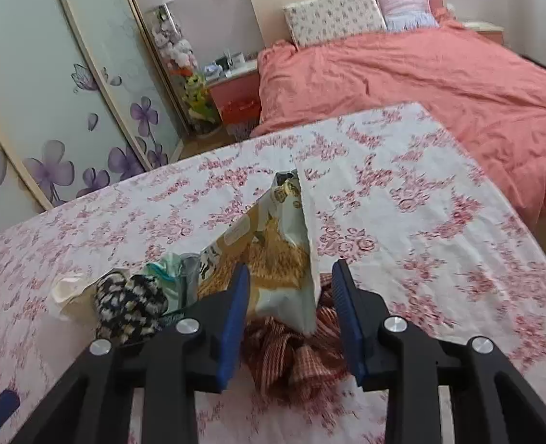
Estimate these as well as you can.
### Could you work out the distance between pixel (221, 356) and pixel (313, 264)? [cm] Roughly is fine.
I'd say 7 centimetres.

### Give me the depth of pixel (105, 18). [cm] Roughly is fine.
Approximately 140 centimetres.

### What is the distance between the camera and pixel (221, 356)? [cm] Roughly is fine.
It's about 7 centimetres away.

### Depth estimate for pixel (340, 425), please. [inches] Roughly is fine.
That's 6 inches.

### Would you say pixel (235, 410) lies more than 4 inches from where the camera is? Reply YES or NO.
YES.

